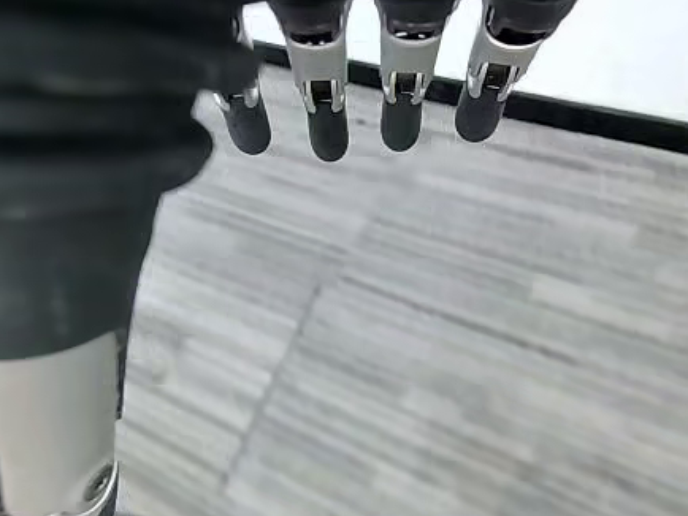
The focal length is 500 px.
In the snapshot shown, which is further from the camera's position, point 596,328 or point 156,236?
point 156,236

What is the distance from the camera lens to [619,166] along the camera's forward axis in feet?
2.359

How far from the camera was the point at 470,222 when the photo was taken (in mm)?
722

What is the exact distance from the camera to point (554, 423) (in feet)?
1.995

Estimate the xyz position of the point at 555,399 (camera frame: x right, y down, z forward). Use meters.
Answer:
(0.250, 0.169, 0.618)

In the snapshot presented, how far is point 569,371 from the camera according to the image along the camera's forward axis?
24.72 inches

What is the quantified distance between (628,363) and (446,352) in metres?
0.207

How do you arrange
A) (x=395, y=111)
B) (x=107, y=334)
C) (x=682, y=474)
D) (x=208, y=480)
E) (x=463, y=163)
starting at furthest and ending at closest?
(x=463, y=163) → (x=208, y=480) → (x=682, y=474) → (x=395, y=111) → (x=107, y=334)

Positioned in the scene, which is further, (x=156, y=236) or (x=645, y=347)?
(x=156, y=236)

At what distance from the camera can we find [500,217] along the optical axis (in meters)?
0.718

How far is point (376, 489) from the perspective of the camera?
0.607 m

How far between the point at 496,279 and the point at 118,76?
679mm

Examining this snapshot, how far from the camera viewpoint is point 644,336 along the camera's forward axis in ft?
2.071

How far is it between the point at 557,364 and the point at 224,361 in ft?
1.419

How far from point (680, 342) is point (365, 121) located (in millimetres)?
522

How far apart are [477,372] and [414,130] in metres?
0.485

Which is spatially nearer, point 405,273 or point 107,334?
point 107,334

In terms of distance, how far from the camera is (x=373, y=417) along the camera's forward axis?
2.098 feet

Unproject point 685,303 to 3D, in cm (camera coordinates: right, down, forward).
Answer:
(41.0, 5.4, 63.8)

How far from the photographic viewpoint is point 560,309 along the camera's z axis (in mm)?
657

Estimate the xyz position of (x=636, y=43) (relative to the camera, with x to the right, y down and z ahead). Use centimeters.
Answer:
(33.5, -24.8, 60.5)

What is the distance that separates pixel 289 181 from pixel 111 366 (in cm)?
74.3

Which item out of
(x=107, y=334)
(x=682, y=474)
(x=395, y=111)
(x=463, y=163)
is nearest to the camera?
(x=107, y=334)
